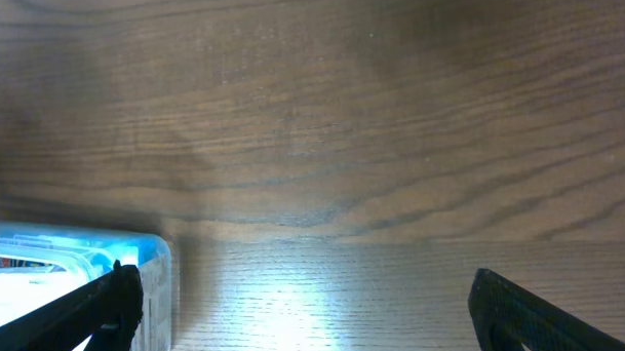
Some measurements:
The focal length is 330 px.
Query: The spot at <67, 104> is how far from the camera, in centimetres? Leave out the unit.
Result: 30.4
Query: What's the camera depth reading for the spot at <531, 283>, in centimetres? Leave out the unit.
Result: 23.5
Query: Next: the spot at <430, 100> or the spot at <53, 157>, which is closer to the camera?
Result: spot at <430, 100>
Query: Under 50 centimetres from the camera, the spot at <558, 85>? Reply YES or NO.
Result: YES
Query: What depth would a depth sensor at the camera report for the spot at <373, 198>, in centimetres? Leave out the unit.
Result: 25.4
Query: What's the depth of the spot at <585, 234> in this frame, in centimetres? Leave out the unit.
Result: 22.7
